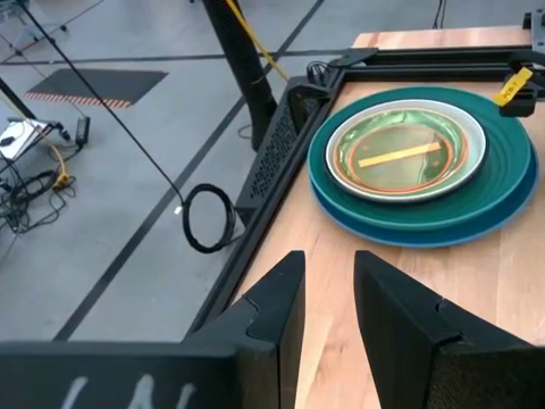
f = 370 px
(1) how far away is the spot at pixel [125, 53] from the camera in this shot
[feet] Digits only.
Solution: 11.4
(2) Can you see whether the spot at pixel [454, 207] or the spot at pixel [128, 172] is farther from the camera?
Solution: spot at pixel [128, 172]
(3) Would you say the spot at pixel [488, 201] sits under 0.47ft away from the camera? Yes or no?
Solution: No
(4) what depth is the spot at pixel [169, 42] at
[feet] Digits only.
Solution: 11.2
(5) How far are the spot at pixel [40, 214] and the spot at pixel [240, 174] from each other, in feet? Digits only.
Solution: 3.8
(6) Is the gap between the camera and the spot at pixel [240, 174] smaller than 13ft? Yes or no?
Solution: Yes
